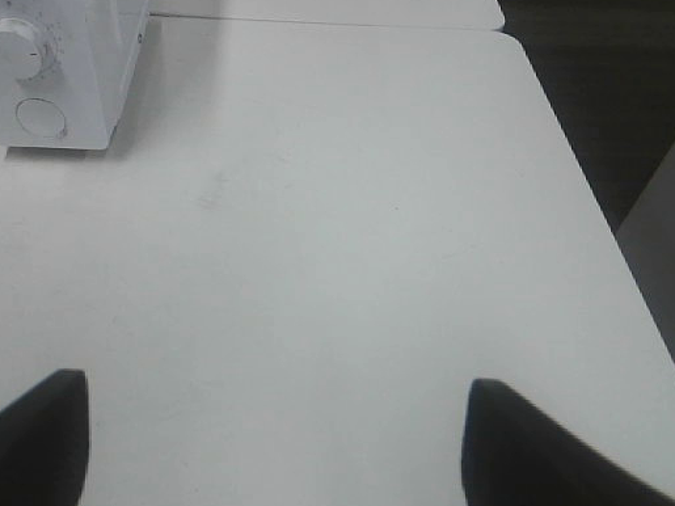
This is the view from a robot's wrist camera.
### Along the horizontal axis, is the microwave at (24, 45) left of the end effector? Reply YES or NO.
YES

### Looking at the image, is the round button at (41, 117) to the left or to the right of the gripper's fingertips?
left

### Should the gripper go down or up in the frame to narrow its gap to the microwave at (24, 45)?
up

